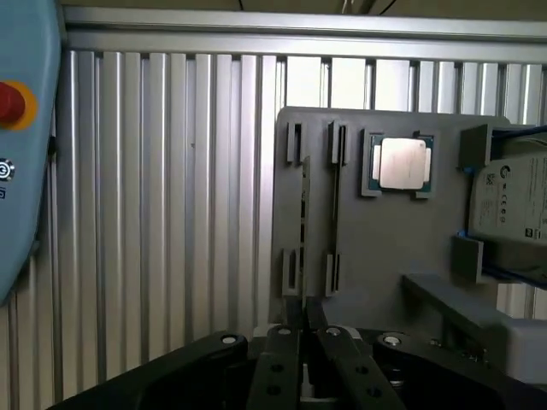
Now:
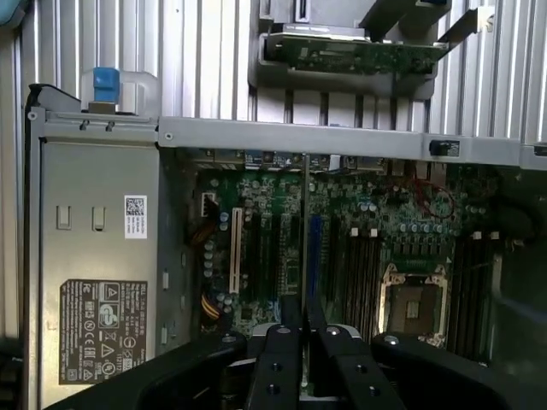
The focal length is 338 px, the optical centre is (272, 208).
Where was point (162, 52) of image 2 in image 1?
[170, 313]
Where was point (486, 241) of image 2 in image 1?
out of view
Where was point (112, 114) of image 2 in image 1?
out of view
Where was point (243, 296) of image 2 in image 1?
out of view
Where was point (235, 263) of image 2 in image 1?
out of view
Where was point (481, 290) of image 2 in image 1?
out of view
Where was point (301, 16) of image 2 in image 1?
[332, 287]
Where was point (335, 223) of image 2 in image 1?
out of view
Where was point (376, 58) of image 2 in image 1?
hidden
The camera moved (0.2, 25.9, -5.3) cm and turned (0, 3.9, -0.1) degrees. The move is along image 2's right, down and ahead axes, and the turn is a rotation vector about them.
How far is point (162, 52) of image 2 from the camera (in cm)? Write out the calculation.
In image 1: (170, 313)
Lens distortion: small
Without the rotation = (170, 313) rotated by (0, -3.9, 0.1) degrees = (144, 315)
Shift in y = 315 - 52 = 263 px
Pixels from centre = 315 - 208 = 107 px
Depth = (focal length × move down - pixels from centre × move ahead) / shift = (338 × 25.9 - 107 × (-5.3)) / 263 = (8754.2 - (-567.1)) / 263 = 9321.3 / 263 = 35.4 cm
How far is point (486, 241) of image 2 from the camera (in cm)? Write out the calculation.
In image 1: out of view, so can't triangulate
Estimated depth ≈ 36.7 cm
